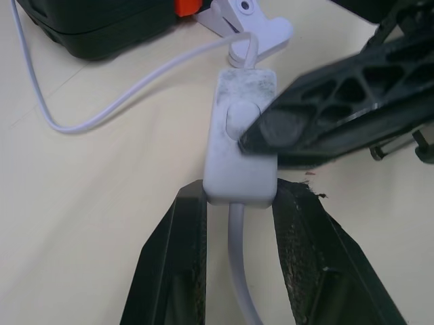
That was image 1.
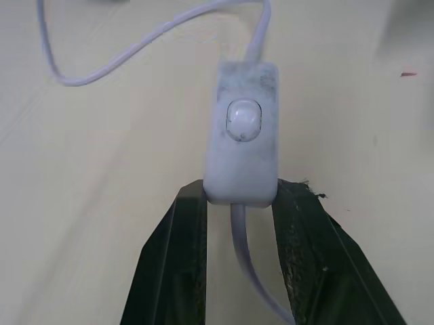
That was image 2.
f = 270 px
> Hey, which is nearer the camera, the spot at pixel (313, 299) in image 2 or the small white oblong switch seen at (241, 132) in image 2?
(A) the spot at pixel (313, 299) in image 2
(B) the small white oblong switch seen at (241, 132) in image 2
A
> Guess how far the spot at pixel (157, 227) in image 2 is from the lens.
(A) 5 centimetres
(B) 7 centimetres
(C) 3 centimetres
B
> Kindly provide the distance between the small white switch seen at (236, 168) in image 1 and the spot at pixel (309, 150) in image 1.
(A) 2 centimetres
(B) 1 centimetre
A
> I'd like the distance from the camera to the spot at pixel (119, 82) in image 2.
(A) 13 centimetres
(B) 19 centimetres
B
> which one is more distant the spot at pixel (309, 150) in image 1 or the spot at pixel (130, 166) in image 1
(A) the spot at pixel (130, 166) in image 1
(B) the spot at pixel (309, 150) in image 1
A
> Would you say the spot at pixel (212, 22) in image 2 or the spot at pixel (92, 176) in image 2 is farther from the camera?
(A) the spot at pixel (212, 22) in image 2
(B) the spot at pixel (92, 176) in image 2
A
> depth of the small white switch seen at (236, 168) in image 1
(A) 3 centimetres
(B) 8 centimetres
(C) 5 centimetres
B
